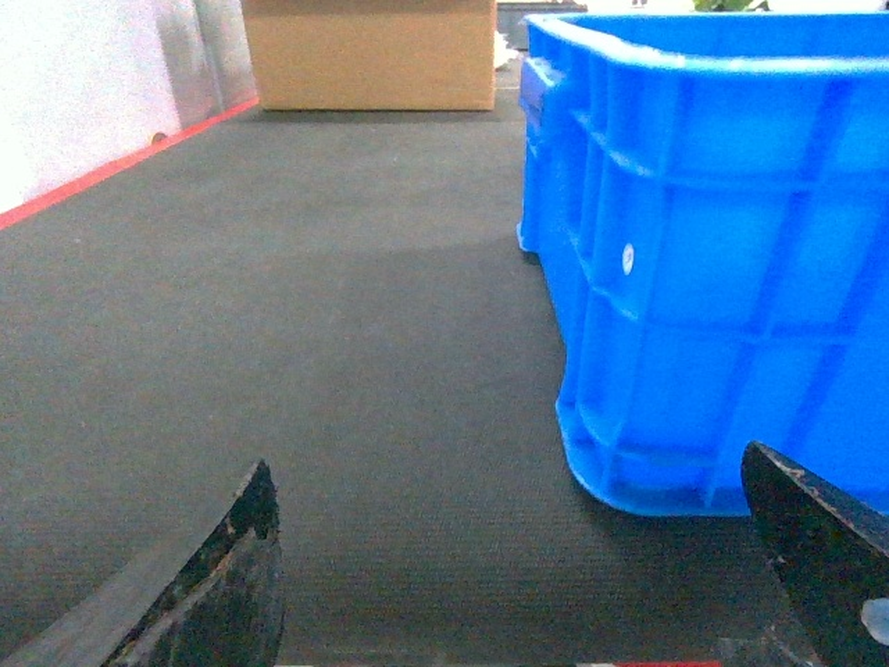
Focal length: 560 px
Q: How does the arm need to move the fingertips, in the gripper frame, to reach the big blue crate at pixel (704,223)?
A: 65 mm to the right, 18 mm up and 85 mm forward.
